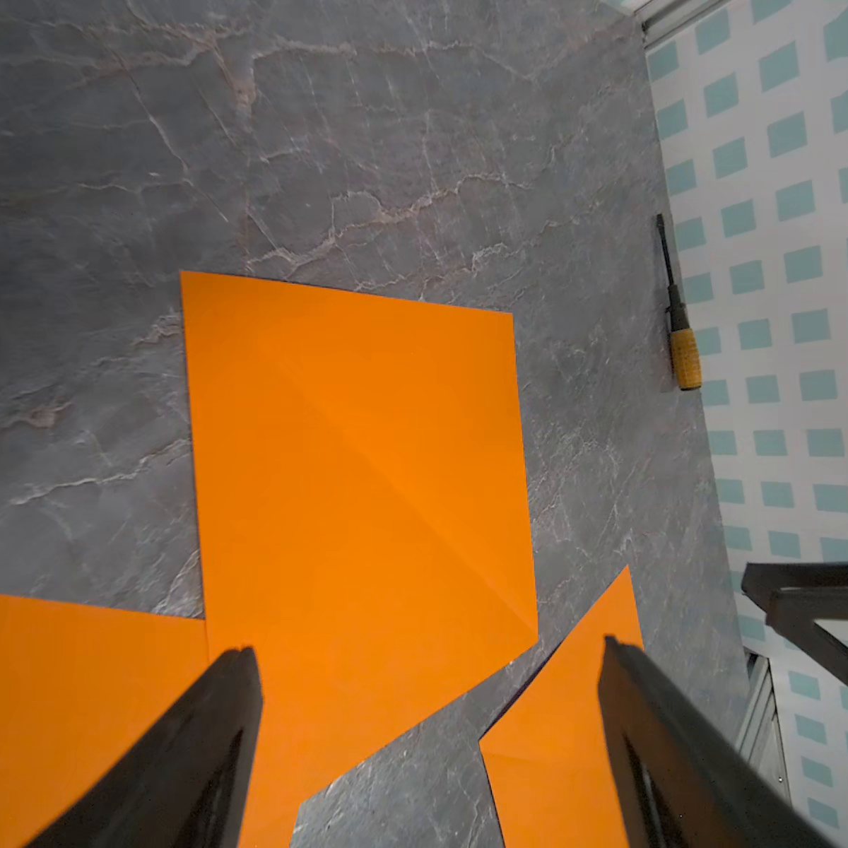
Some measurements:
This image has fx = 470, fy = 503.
(1) Would you say the yellow-handled screwdriver seen at (687,369) is left or right of the gripper?
Solution: Right.
(2) fingertips to the top orange sheet seen at (362,502) under 6 centimetres?
Solution: Nope.
(3) How far past the fingertips, in the pointing direction, is the yellow-handled screwdriver seen at (687,369)? In centimeters, please.
Solution: 36.0 centimetres.
